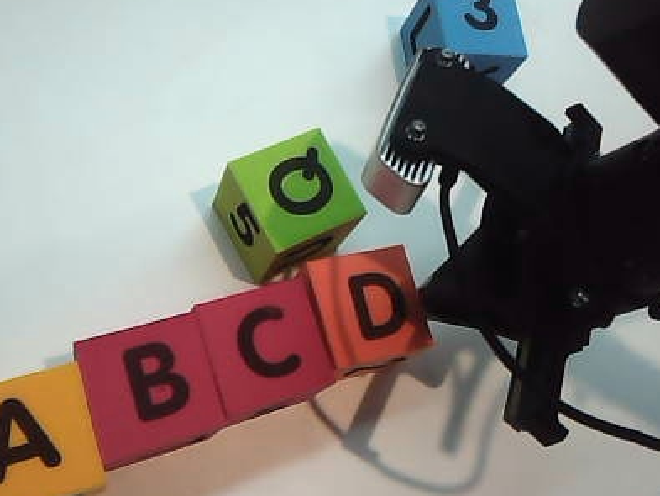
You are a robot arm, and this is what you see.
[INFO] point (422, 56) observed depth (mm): 299
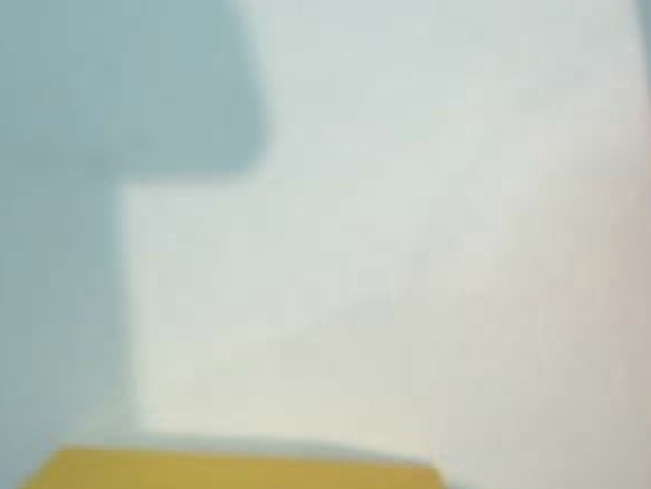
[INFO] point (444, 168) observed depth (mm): 132
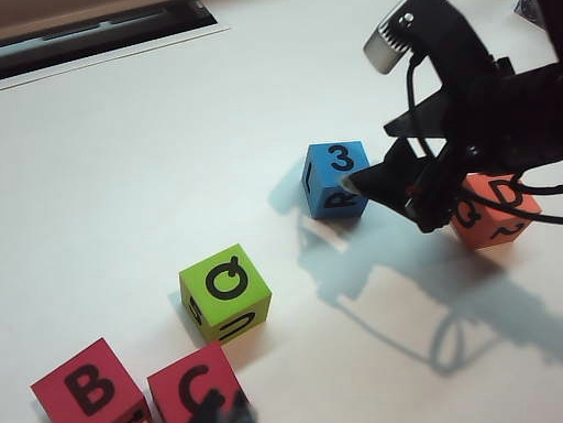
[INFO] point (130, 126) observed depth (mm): 510
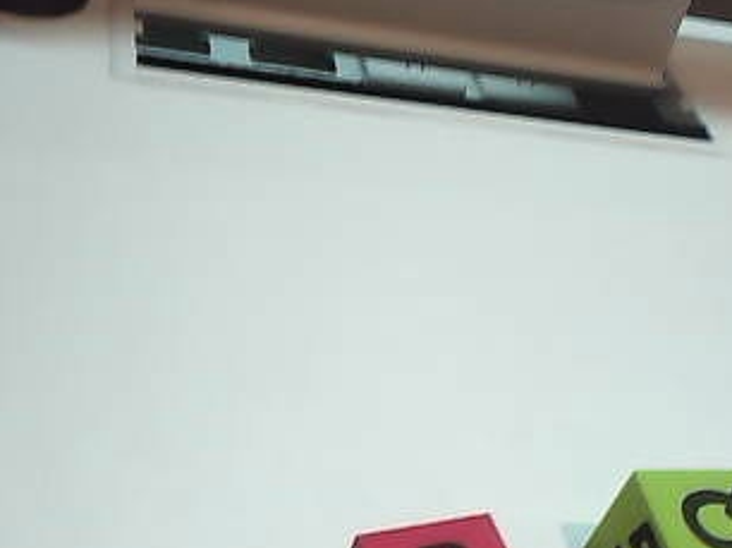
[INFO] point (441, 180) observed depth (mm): 607
